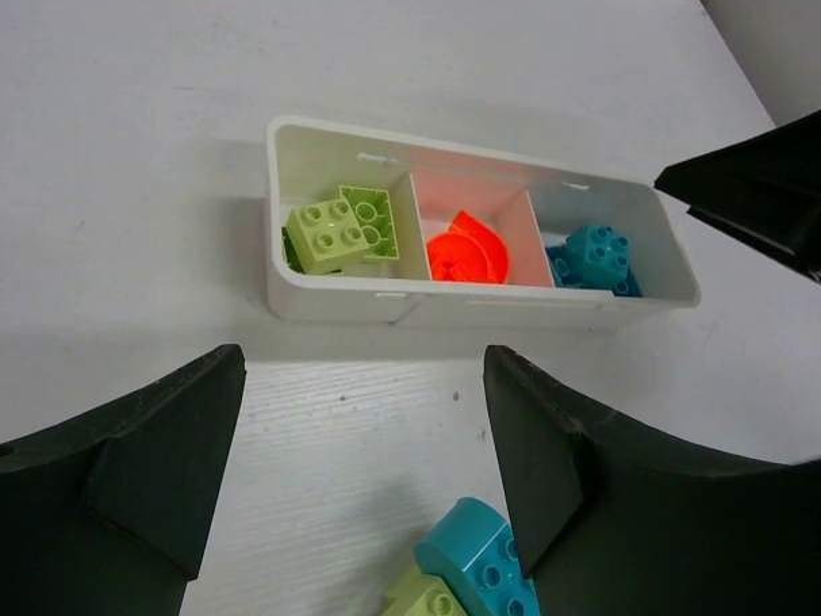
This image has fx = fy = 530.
With respect to the gripper tips, the lateral displacement of the cyan-blue lego at pixel x=471, y=548 is 3.9 cm to the right.
Distance from the claw tips to the yellow-green lego at pixel x=326, y=236 is estimated at 12.5 cm.
